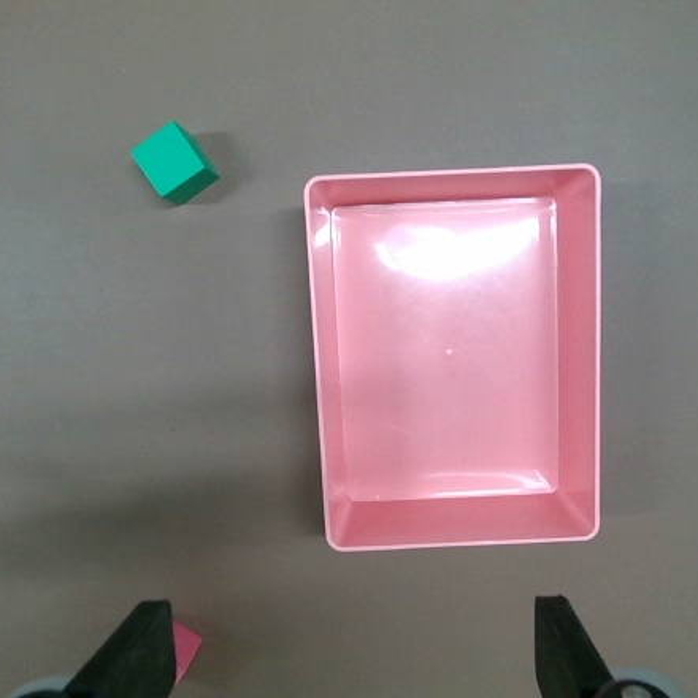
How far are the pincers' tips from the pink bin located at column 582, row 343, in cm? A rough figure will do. About 44cm straight-line.
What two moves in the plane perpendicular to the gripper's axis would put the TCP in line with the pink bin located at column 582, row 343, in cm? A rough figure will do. The gripper should go 18cm right and 5cm up.
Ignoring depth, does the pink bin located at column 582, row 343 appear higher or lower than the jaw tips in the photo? The pink bin located at column 582, row 343 is higher in the photo.
